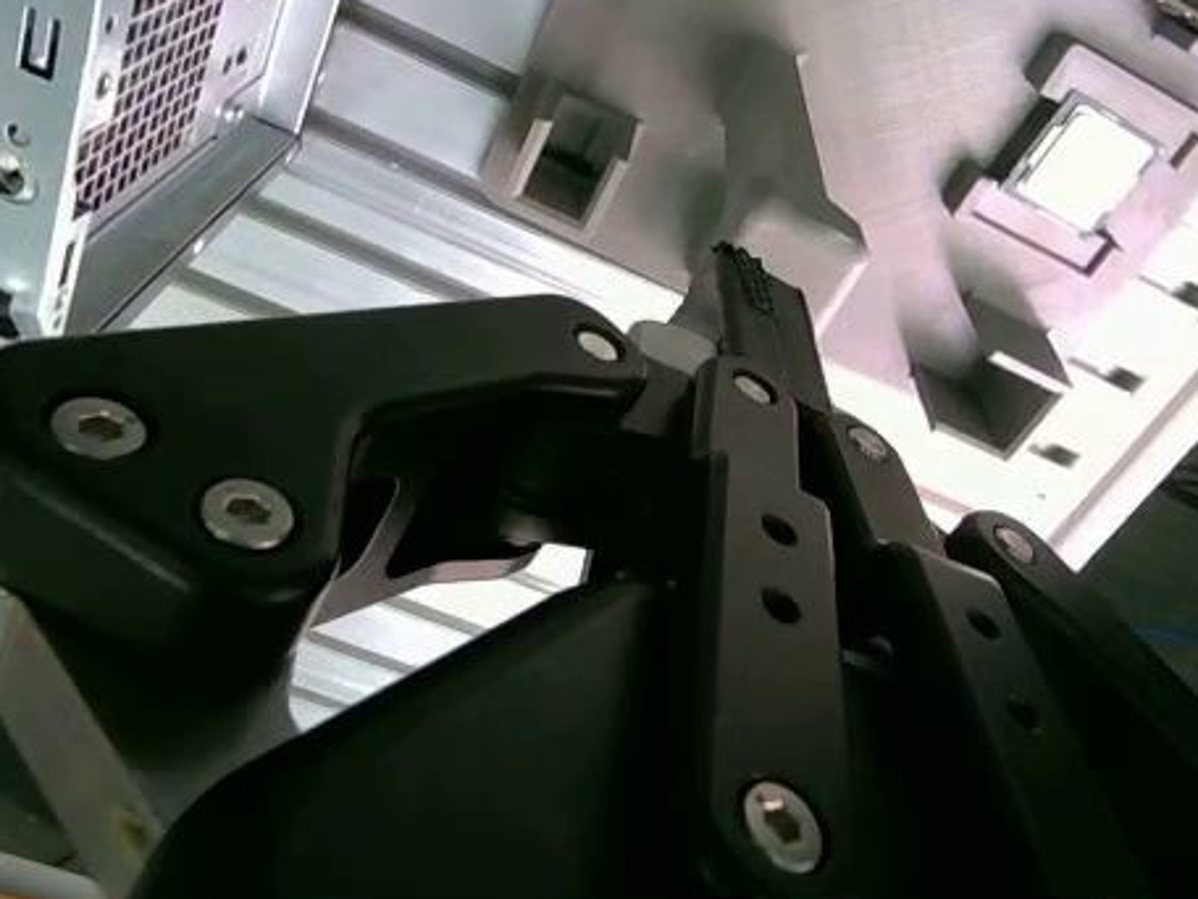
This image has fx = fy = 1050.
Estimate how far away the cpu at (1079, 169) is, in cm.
31.6
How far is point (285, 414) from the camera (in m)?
0.087
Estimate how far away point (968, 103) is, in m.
0.336
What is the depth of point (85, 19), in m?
0.167
